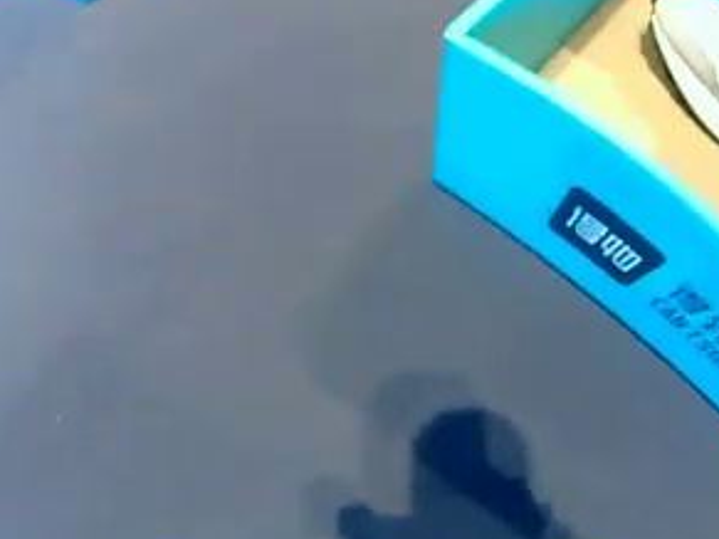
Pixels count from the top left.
Question: Of the point at (25, 310) and the point at (616, 164), which sits deeper in the scene?
Answer: point at (25, 310)

Question: What's the depth to the point at (386, 332), in mm? Digits only.
Answer: 311

Question: What's the distance between the point at (386, 332) and the point at (374, 154), in mm? Digits only.
Answer: 121

